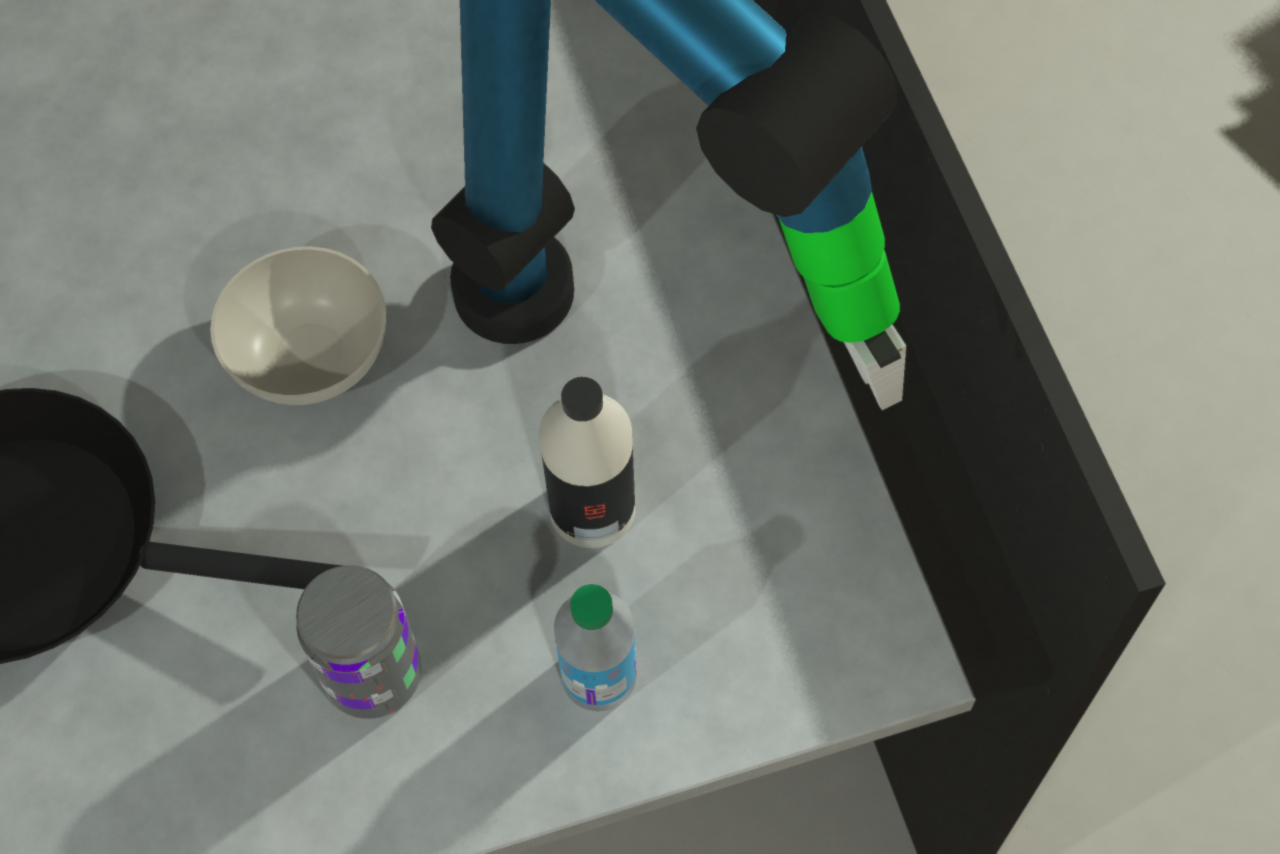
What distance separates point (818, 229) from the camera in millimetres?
1099

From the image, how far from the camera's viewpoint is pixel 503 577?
4.866ft

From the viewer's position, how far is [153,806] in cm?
140.3

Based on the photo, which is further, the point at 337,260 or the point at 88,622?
the point at 337,260

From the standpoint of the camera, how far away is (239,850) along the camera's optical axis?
4.549ft

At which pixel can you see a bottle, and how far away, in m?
[588, 465], 1.367 m

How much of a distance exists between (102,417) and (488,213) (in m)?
0.365

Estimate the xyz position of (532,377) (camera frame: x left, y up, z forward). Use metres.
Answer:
(0.091, 0.042, 1.566)

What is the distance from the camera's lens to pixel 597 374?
5.138 ft

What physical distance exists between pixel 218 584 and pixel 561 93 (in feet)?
1.809

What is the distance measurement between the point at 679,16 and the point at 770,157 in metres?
0.097

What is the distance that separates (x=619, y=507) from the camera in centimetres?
144.5

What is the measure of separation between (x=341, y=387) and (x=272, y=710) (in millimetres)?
265

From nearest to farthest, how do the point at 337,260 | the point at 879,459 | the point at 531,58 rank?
the point at 531,58
the point at 337,260
the point at 879,459

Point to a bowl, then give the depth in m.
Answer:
[299, 325], 1.588 m

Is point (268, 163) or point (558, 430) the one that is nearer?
point (558, 430)

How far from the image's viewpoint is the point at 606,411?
4.456 ft

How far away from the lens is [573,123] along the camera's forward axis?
1684mm

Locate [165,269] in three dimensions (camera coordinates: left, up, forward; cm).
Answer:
(41.5, 13.8, 162.0)
